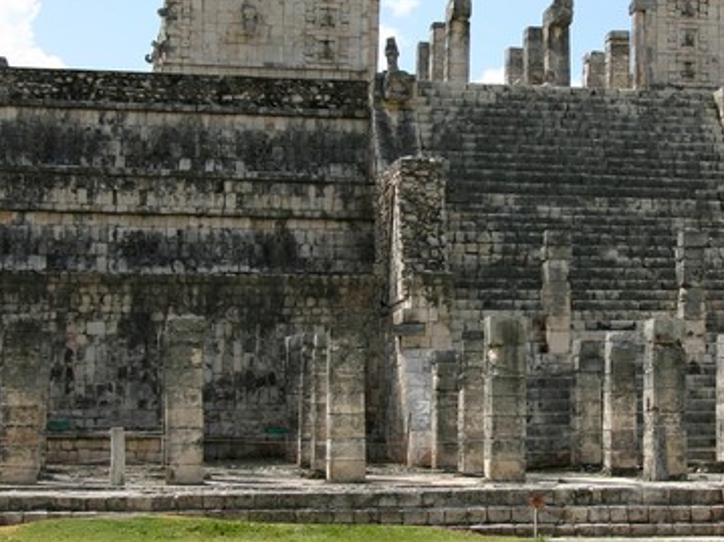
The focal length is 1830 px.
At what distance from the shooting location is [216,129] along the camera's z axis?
31083mm

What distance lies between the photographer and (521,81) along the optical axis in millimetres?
41454

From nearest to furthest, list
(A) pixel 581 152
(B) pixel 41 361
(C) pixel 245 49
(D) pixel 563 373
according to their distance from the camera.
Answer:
(B) pixel 41 361, (D) pixel 563 373, (A) pixel 581 152, (C) pixel 245 49

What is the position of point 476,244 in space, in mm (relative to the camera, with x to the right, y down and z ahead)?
(1738, -397, 27687)

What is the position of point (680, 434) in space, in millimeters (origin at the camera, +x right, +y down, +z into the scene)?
(3748, 1927, 21372)

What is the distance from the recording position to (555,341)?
26.0m

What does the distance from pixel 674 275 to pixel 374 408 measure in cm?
495

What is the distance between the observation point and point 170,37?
3644cm

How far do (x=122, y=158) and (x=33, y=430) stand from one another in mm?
10327

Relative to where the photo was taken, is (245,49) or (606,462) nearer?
(606,462)

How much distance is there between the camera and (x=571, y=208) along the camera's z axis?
93.6ft

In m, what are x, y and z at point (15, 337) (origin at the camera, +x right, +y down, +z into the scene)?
(-3.84, 0.74, 20.77)

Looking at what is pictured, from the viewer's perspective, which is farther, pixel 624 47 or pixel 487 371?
pixel 624 47

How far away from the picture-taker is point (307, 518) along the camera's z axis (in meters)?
18.5

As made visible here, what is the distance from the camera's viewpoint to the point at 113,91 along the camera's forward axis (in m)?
31.0

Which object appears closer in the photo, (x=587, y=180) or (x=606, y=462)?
(x=606, y=462)

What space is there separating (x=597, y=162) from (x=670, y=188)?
1.32 meters

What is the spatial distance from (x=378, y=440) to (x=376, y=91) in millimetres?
6698

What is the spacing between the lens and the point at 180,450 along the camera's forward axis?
20.5m

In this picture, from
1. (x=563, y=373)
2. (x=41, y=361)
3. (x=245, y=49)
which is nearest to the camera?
(x=41, y=361)

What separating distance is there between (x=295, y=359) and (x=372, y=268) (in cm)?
245

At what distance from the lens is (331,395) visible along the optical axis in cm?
2107

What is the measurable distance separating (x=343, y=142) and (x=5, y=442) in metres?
11.5
